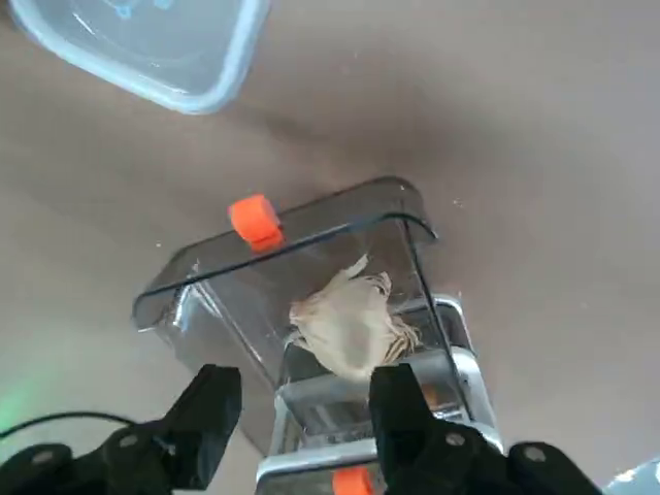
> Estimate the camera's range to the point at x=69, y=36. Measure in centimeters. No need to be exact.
20 cm from the camera.
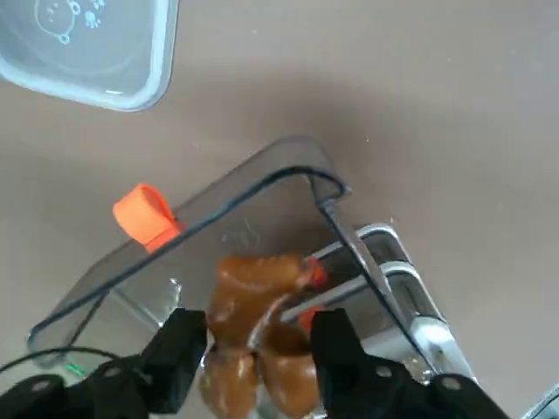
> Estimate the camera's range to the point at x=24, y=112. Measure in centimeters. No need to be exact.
22 cm from the camera.
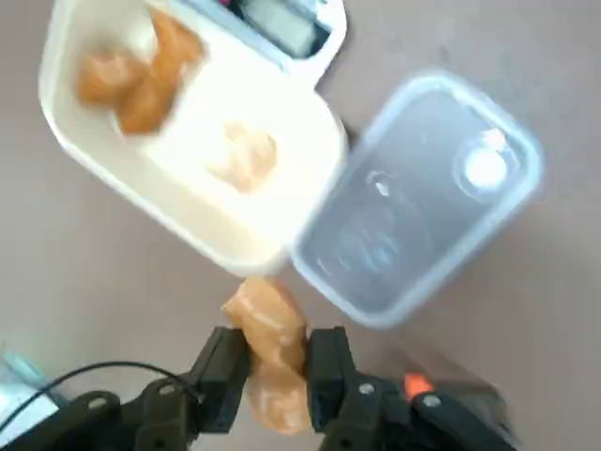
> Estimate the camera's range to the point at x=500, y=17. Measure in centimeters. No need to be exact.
23 cm from the camera.
